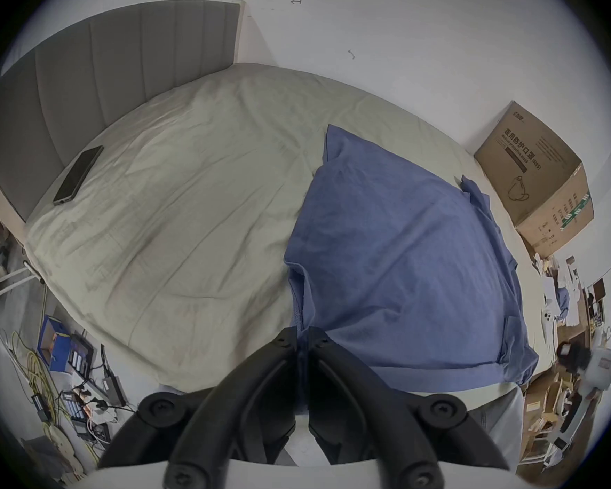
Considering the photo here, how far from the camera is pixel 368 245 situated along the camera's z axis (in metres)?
0.253

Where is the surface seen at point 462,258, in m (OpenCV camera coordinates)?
(0.295, 0.026, 0.297)

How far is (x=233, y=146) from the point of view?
30.2cm

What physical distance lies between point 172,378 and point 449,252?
16.90 inches

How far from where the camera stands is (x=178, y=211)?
0.709ft

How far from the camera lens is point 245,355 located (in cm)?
15.8

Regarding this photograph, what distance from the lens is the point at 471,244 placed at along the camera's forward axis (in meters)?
0.327

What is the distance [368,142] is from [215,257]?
0.415 m

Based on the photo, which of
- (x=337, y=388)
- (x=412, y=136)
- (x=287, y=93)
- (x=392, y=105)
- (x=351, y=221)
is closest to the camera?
(x=337, y=388)

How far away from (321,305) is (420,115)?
116.4 centimetres

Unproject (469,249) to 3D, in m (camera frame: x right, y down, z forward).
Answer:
(0.336, 0.011, 0.315)

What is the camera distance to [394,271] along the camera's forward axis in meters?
0.241

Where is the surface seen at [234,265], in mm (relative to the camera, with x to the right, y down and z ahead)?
(-75, 22, 201)

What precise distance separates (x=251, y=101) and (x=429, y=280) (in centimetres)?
56.2

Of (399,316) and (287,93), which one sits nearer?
(399,316)

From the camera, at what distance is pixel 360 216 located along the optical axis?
0.280 meters

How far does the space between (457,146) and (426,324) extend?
3.512ft

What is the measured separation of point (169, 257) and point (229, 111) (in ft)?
1.206

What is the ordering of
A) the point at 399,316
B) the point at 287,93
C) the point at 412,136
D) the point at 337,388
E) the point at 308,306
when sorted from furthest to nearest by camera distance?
the point at 412,136 → the point at 287,93 → the point at 399,316 → the point at 308,306 → the point at 337,388

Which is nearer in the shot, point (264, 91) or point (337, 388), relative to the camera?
point (337, 388)

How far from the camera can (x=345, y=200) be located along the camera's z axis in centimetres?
28.9

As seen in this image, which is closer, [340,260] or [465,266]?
[340,260]

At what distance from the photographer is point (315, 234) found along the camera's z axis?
0.244 metres
